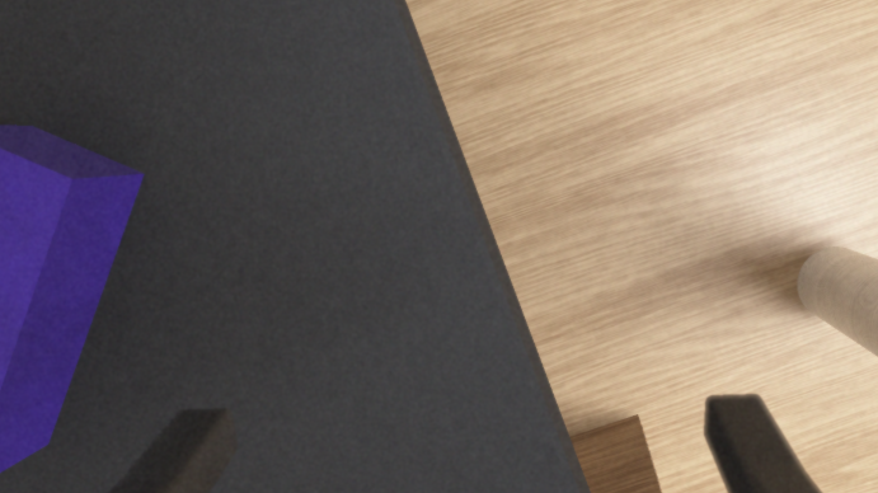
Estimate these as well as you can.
- Is my end effector aligned on point <422, 99> inside 2 cm?
- No
- Move the end effector until it points at point <412, 163> — how far in each direction, sideways and vertical?
- Left 2.6 cm, then up 1.4 cm
- my fingertips and the block, less than 7 cm apart?
- No
- Left of the end effector or right of it, where's point <186, 216>?
- Left
- Approach-axis distance from fingertips to point <422, 99>, please.
- 12.1 cm
